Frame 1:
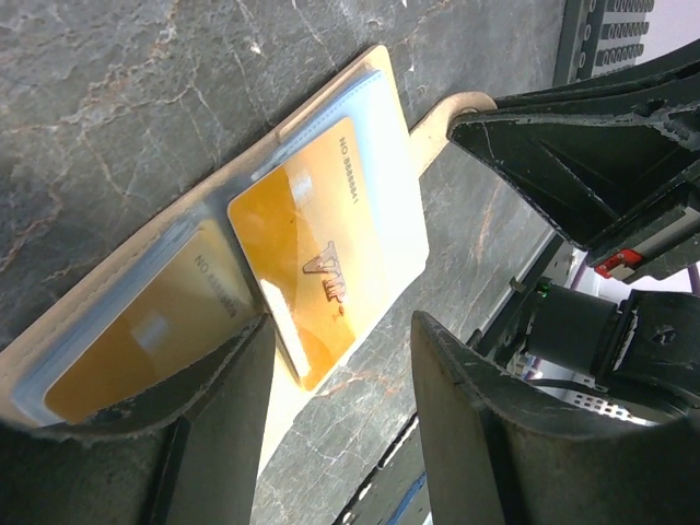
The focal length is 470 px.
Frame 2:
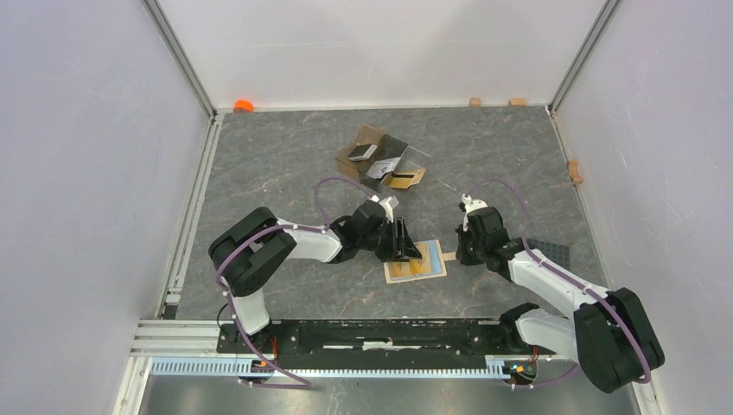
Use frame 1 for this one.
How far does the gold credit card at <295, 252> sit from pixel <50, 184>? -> About 72 mm
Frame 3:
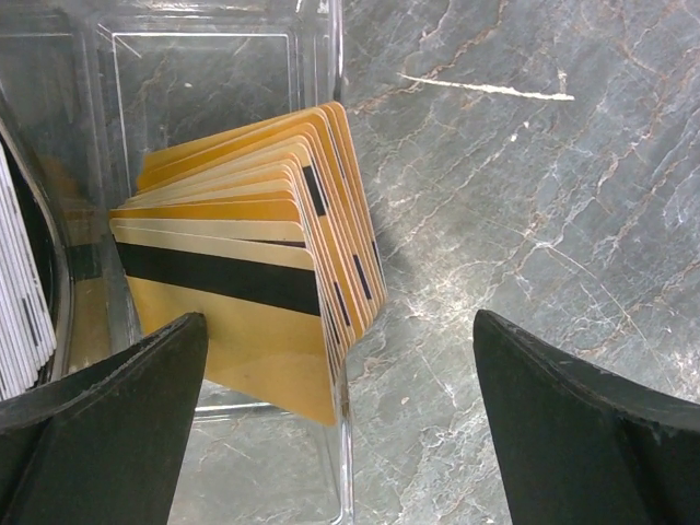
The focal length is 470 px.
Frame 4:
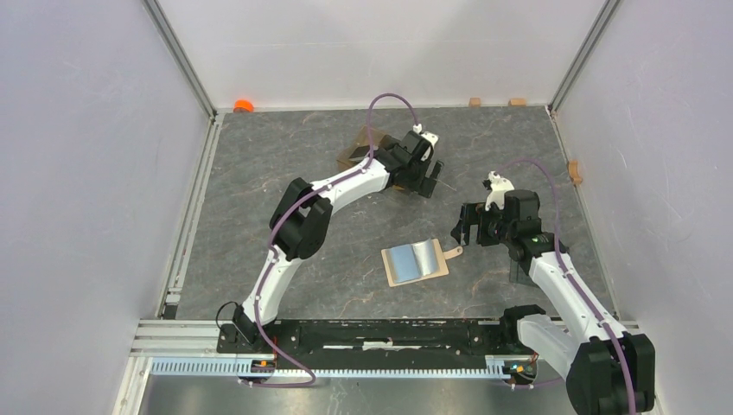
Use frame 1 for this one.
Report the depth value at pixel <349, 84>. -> About 155 mm
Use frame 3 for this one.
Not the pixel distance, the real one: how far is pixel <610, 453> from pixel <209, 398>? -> About 153 mm
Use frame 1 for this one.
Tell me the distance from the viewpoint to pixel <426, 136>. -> About 202 mm
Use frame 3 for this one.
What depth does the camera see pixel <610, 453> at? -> About 73 mm
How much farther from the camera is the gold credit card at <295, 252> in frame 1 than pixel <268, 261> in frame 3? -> 24 mm
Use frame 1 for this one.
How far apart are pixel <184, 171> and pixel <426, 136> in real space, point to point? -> About 115 mm
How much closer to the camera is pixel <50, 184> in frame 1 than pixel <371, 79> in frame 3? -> 75 mm
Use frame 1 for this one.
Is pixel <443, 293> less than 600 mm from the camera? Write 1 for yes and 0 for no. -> 1
